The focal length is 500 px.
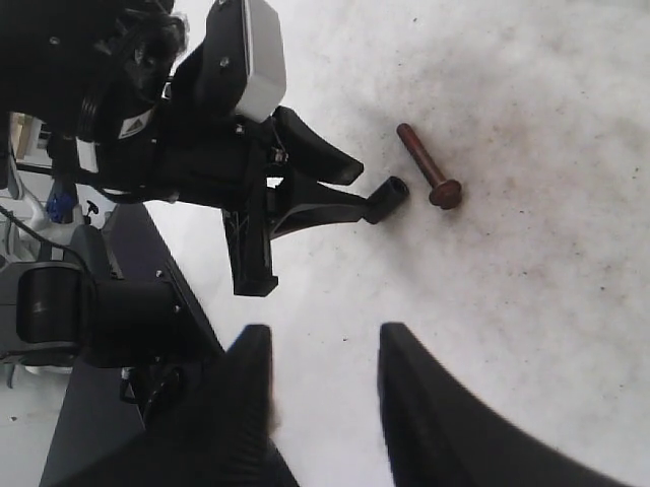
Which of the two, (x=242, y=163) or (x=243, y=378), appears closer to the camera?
(x=243, y=378)

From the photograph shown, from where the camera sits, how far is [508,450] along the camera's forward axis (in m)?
0.068

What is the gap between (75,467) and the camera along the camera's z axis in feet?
2.745

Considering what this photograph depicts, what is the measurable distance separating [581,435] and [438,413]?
0.665 feet

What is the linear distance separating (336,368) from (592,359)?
0.614ft

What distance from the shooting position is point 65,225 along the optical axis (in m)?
2.501

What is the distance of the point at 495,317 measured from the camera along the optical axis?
0.277 meters

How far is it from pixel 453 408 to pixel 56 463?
43.08 inches

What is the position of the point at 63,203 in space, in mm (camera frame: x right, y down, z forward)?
(-1392, -94, 2650)

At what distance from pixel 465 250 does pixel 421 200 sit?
0.047m

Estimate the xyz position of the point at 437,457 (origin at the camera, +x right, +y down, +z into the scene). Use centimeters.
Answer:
(1.6, 3.3, 7.0)

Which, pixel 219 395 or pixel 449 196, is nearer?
pixel 219 395

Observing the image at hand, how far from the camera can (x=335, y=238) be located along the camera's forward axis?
0.390 m

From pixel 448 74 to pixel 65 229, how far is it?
2.564 m

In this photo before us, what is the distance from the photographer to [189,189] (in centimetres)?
27.1

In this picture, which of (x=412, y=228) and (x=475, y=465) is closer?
(x=475, y=465)

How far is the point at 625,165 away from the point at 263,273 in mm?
184

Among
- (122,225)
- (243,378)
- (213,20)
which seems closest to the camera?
(243,378)

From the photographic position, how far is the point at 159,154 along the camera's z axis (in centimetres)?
25.4

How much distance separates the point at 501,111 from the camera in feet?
0.943

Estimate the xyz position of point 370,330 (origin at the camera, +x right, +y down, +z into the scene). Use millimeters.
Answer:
(31, 77, 351)

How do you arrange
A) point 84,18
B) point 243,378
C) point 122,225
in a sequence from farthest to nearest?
point 122,225 > point 84,18 > point 243,378

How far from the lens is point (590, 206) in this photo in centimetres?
24.4
